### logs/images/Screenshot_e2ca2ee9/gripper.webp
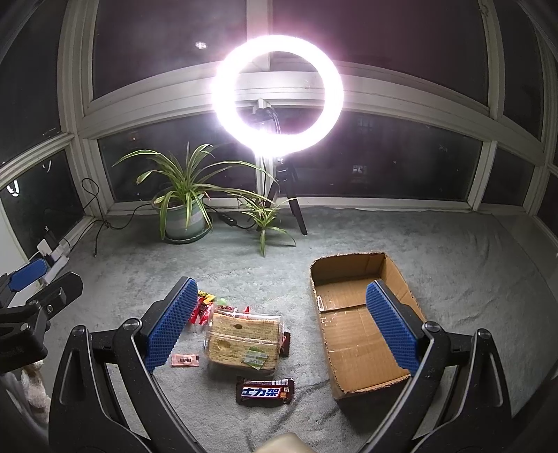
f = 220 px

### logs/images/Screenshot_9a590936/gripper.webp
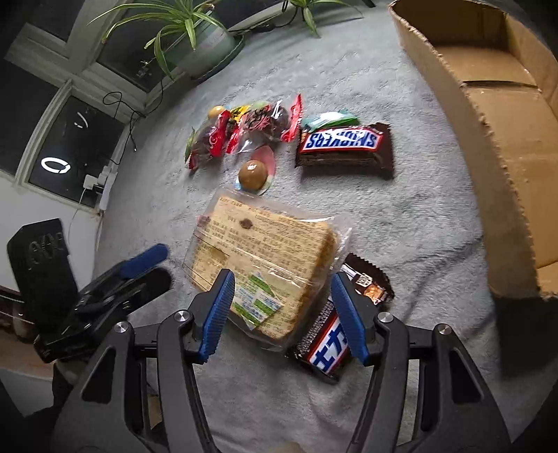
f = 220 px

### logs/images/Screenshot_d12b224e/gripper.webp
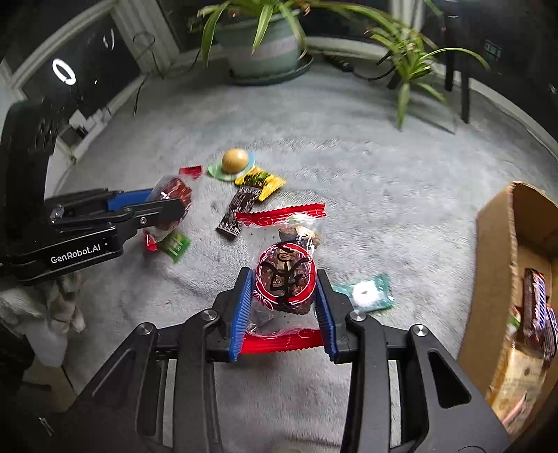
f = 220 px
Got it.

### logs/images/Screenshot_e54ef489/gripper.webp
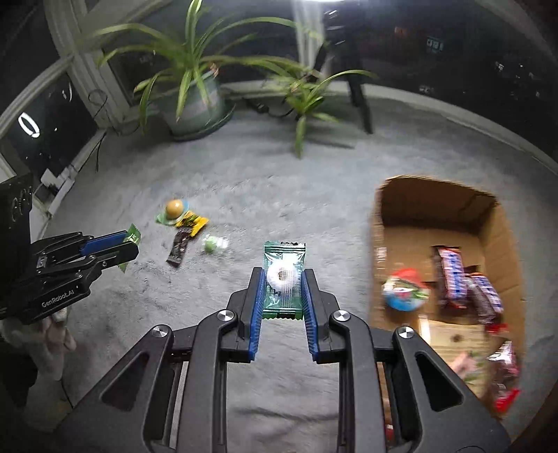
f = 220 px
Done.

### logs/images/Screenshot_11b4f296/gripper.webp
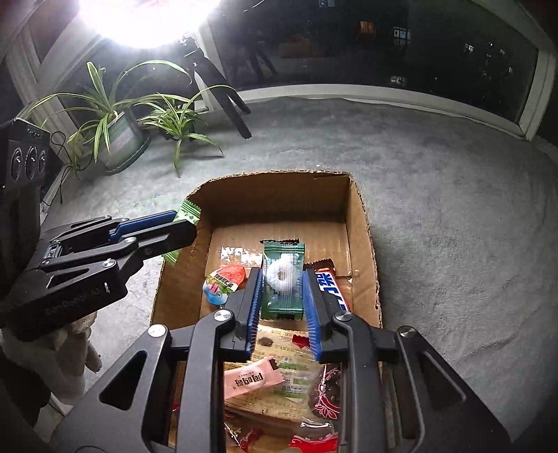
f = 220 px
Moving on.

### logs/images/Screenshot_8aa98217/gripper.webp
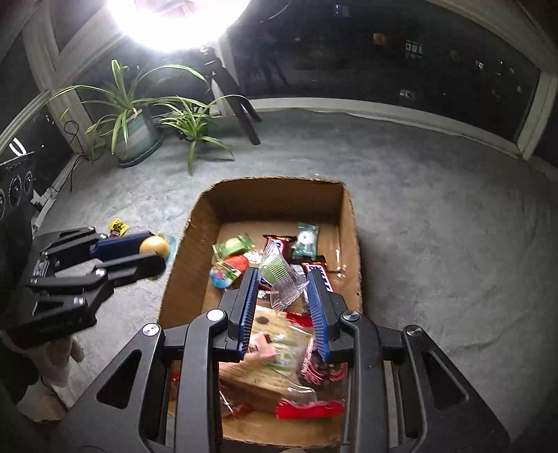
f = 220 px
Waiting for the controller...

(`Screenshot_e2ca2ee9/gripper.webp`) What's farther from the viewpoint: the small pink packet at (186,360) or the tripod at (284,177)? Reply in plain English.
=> Of the small pink packet at (186,360) and the tripod at (284,177), the camera is farther from the tripod.
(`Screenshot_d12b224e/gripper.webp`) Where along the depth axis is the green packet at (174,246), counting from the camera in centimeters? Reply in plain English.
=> Seen from the camera, the green packet at (174,246) lies at a depth of 19.4 centimetres.
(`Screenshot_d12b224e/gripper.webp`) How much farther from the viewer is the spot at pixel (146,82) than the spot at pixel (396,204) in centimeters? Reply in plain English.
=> The range offset of the spot at pixel (146,82) beyond the spot at pixel (396,204) is 33.4 centimetres.
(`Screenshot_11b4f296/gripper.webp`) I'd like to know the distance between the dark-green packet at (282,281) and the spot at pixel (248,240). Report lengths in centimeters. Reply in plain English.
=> Straight-line distance, the dark-green packet at (282,281) to the spot at pixel (248,240): 12.4 centimetres.
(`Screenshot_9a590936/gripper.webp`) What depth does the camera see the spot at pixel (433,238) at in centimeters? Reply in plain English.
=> In camera coordinates, the spot at pixel (433,238) has a depth of 11.1 centimetres.
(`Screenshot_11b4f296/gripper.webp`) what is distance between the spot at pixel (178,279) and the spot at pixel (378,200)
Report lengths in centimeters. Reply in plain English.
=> The straight-line distance between the spot at pixel (178,279) and the spot at pixel (378,200) is 23.9 centimetres.
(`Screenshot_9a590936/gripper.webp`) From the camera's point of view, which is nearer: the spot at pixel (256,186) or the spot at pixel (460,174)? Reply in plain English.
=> Of the spot at pixel (256,186) and the spot at pixel (460,174), the shallower in depth is the spot at pixel (460,174).
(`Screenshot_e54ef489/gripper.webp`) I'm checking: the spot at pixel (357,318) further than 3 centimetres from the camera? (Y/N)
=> Y
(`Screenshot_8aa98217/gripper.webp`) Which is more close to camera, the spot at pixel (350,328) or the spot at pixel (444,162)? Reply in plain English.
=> In the depth comparison of the spot at pixel (350,328) and the spot at pixel (444,162), the closer one is the spot at pixel (350,328).
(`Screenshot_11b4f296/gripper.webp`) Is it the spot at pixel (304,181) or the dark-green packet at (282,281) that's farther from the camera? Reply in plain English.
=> Of the two, the spot at pixel (304,181) and the dark-green packet at (282,281), the farther is the spot at pixel (304,181).
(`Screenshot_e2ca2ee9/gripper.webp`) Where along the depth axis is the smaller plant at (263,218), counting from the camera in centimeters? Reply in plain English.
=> Relative to the camera, the smaller plant at (263,218) sits at a depth of 51.8 centimetres.
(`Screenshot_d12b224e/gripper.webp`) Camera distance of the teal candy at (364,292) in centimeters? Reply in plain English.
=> The camera sees the teal candy at (364,292) at a depth of 14.3 centimetres.
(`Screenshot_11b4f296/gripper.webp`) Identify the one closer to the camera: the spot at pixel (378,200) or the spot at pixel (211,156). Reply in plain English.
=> Of the spot at pixel (378,200) and the spot at pixel (211,156), the shallower in depth is the spot at pixel (378,200).
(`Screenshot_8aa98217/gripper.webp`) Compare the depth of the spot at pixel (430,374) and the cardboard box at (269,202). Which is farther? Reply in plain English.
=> Of the two, the spot at pixel (430,374) and the cardboard box at (269,202), the farther is the cardboard box at (269,202).
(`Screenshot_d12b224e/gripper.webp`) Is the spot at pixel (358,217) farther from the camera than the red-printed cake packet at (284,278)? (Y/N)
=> Y
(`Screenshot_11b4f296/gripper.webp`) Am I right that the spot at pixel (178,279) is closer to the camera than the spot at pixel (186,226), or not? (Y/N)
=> N
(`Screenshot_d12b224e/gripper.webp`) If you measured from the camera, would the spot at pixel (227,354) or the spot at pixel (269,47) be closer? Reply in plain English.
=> Of the spot at pixel (227,354) and the spot at pixel (269,47), the shallower in depth is the spot at pixel (227,354).
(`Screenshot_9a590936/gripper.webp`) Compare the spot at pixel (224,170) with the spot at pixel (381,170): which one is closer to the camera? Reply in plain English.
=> Measured from the camera, the closer of the spot at pixel (224,170) and the spot at pixel (381,170) is the spot at pixel (381,170).
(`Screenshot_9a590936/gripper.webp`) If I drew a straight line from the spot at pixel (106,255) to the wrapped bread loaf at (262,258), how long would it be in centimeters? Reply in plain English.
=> The distance from the spot at pixel (106,255) to the wrapped bread loaf at (262,258) is 52.5 centimetres.
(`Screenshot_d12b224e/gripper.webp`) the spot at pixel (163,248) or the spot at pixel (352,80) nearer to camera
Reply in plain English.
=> Checking the spot at pixel (163,248) against the spot at pixel (352,80), the one with less depth is the spot at pixel (163,248).
